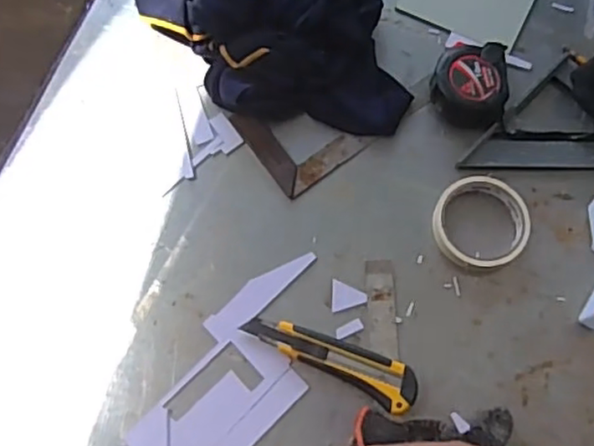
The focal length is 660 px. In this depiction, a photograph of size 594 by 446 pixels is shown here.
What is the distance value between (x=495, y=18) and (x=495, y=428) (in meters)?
0.433

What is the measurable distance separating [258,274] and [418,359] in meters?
0.173

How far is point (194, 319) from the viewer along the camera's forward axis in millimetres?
643

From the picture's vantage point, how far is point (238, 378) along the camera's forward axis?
62.3cm

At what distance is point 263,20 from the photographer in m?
0.654

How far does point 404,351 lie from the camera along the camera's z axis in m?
0.622

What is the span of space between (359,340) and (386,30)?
13.55 inches

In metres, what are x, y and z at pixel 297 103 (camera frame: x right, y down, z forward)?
(0.002, -0.128, 0.683)

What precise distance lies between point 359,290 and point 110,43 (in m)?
0.389

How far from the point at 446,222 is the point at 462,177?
0.048 meters

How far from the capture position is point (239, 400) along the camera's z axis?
24.35 inches

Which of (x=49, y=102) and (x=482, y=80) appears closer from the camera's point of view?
(x=482, y=80)

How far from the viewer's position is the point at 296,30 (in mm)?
655

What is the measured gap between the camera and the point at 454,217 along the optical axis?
657 millimetres

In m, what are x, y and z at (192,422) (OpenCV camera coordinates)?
(-0.093, 0.178, 0.616)

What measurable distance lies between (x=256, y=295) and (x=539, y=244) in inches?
11.14

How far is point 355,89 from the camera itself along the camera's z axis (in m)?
0.676

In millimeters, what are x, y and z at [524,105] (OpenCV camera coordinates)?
(243, -126, 679)

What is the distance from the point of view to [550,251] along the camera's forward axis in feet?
2.102
